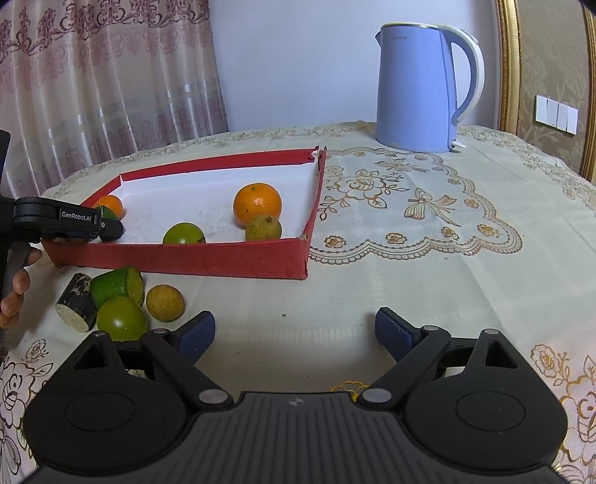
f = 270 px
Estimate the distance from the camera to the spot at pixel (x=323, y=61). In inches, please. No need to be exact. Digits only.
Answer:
37
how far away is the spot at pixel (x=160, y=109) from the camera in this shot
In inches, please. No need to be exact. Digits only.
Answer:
39
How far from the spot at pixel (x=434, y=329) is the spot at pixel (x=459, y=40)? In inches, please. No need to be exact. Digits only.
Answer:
18
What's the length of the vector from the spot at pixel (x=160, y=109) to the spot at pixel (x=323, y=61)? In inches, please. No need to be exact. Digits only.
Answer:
28
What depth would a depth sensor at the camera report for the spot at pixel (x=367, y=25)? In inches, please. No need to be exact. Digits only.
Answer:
30
